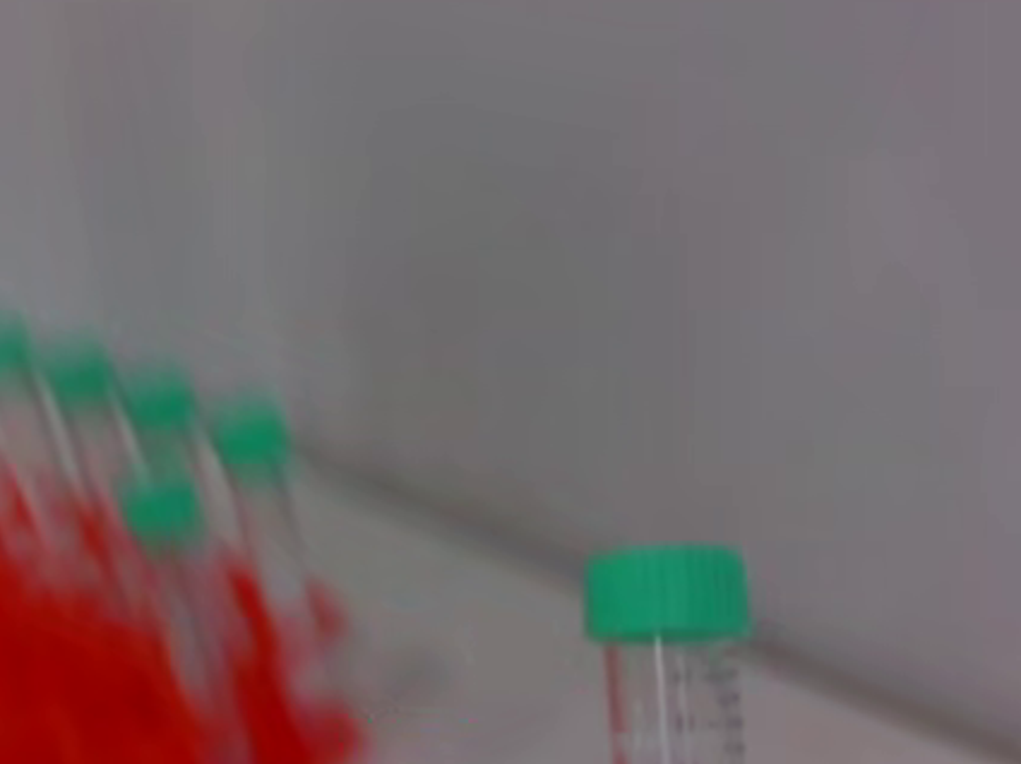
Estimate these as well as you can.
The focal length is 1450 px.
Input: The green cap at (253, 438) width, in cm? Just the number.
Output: 2.1
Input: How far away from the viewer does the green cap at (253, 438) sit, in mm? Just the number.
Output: 411
